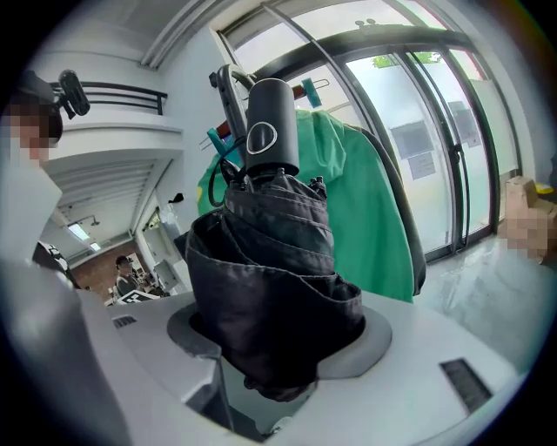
which one closer to camera, pixel (x=357, y=249) or pixel (x=337, y=147)?
(A) pixel (x=357, y=249)
(B) pixel (x=337, y=147)
B

What distance is there between pixel (x=158, y=180) and pixel (x=357, y=249)?
(A) 193.9 cm
(B) 300.4 cm
B

What's the camera depth reading for pixel (x=298, y=121)?
(A) 21.6 cm
(B) 43.5 cm
A

If you stretched a string from pixel (x=298, y=121) straight to pixel (x=298, y=124), how long would it be?
0.8 cm.

What is the depth value of pixel (x=192, y=204)?
(A) 221.9 cm
(B) 150.9 cm
B

